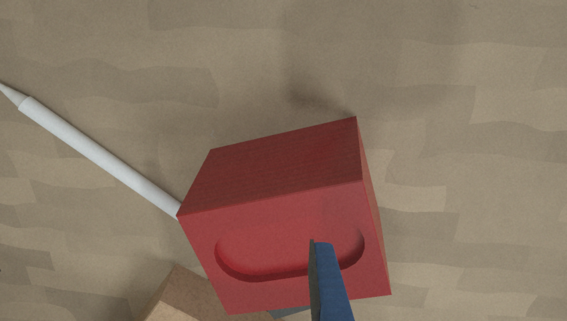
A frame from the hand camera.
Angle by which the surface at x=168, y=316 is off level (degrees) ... 0
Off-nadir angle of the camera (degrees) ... 31
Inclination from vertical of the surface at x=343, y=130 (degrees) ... 0
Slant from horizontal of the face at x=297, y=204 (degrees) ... 0
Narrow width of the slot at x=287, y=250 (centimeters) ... 3
